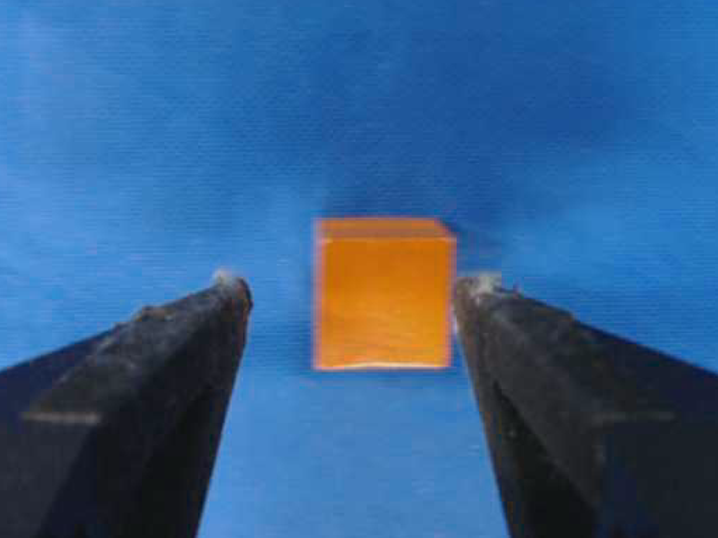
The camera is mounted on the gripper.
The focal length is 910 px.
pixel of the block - [381, 292]
